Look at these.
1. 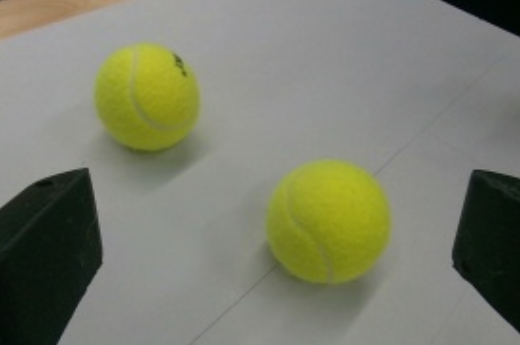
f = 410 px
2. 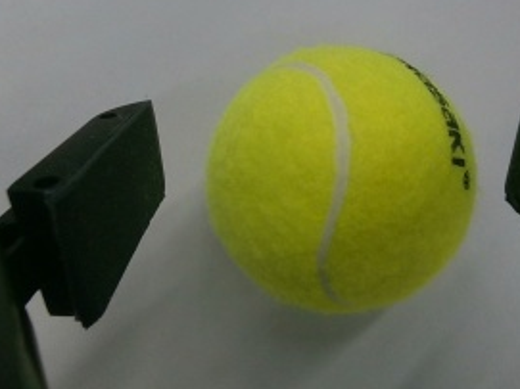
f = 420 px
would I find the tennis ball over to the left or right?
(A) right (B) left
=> (A) right
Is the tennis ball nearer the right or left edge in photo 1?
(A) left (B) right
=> (A) left
